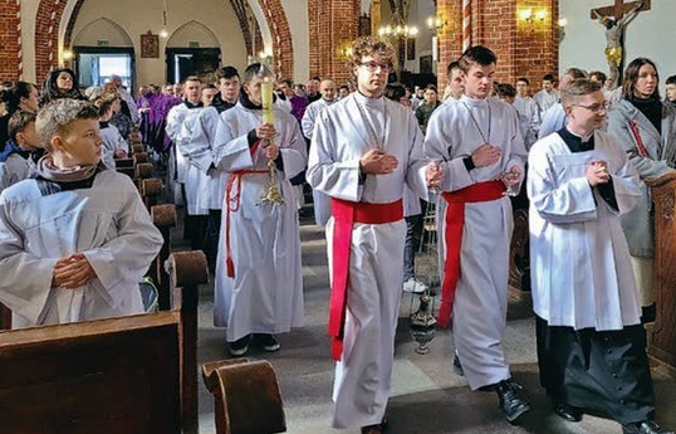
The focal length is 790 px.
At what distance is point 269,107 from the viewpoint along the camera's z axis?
15.4ft

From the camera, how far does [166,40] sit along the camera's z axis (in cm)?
3137

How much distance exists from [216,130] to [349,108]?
1.99m

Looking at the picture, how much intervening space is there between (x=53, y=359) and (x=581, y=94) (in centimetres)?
291

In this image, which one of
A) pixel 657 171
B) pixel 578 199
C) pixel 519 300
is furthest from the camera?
pixel 519 300

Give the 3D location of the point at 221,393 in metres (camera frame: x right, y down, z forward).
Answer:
(-0.27, 0.41, 1.85)

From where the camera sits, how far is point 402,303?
6665mm

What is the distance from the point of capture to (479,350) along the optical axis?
439 centimetres

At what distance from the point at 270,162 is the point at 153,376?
2.78m

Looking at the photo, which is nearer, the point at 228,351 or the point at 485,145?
the point at 485,145

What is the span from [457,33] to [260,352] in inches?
296

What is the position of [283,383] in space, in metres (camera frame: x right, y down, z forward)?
(-0.33, 1.02, 4.82)

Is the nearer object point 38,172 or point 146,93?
point 38,172

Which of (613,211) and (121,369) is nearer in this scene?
(121,369)

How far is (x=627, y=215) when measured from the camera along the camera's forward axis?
5.27m

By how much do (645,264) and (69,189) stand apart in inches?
152

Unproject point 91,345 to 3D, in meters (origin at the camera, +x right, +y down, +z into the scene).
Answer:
(-0.69, 0.36, 2.22)

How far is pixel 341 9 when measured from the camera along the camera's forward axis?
18943 mm

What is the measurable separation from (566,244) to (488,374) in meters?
0.84

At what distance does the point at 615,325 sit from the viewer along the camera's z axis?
399 centimetres

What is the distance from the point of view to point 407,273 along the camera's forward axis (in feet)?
23.7

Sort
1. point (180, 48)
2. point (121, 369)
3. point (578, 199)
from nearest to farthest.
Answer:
point (121, 369) < point (578, 199) < point (180, 48)

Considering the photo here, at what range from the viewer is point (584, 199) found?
3945mm
